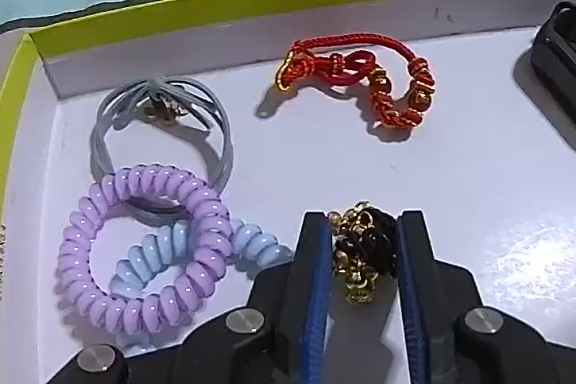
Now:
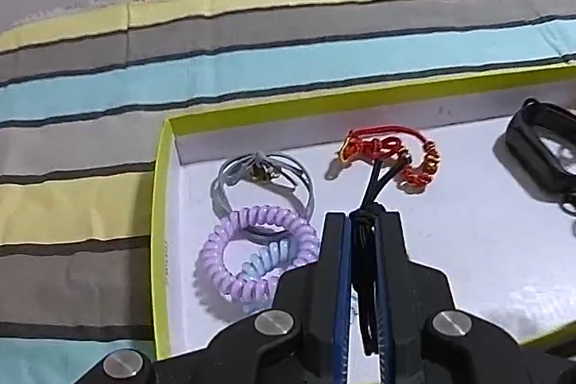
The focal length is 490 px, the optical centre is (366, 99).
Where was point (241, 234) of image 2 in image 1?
[123, 209]
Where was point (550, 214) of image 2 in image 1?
out of view
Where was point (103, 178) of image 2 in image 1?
out of view
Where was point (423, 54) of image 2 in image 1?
out of view
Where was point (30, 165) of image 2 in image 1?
out of view
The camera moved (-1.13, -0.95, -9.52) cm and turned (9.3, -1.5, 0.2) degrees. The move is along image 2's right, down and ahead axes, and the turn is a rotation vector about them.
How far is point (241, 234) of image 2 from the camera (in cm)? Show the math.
Match in image 1: (123, 209)
Lens distortion: too large to triangulate
Depth ≈ 22.4 cm
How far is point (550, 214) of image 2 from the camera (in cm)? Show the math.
Match in image 1: out of view, so can't triangulate
Depth ≈ 24.6 cm
